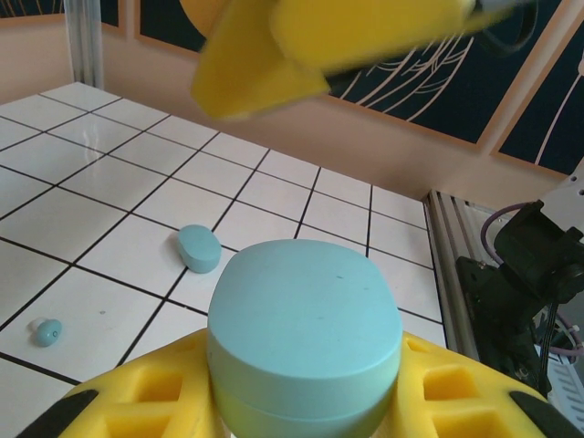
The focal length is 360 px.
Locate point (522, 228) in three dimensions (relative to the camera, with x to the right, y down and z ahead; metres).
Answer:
(0.254, 0.008, 0.391)

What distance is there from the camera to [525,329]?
16.86 inches

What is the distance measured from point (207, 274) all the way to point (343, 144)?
0.423 meters

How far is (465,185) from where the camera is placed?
70.3cm

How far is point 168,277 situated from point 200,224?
0.099 meters

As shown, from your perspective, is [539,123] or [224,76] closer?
[224,76]

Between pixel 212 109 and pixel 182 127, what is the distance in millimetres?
557

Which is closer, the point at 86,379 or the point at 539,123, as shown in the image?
the point at 86,379

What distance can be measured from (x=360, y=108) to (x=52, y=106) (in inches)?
20.82

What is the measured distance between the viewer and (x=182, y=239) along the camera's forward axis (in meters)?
0.393

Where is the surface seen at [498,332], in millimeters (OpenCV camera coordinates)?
(246, 132, 422)

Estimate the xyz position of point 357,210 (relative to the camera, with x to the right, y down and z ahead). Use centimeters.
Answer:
(10.8, -1.7, 58.2)

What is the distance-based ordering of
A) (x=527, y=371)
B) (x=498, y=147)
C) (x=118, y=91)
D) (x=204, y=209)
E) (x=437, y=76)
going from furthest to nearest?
(x=118, y=91), (x=498, y=147), (x=437, y=76), (x=204, y=209), (x=527, y=371)

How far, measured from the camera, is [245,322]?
2.57 inches

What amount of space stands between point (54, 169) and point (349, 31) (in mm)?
503

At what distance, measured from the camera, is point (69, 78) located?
0.698 m

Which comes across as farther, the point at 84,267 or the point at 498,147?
the point at 498,147

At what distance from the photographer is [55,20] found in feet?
2.048

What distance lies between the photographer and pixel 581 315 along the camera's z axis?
0.520 m

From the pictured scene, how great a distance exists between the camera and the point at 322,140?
710 mm

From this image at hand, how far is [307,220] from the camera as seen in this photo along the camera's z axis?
52.2 cm

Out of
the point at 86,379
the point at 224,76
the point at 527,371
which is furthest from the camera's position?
the point at 527,371

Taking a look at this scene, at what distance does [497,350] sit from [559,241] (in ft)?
0.455
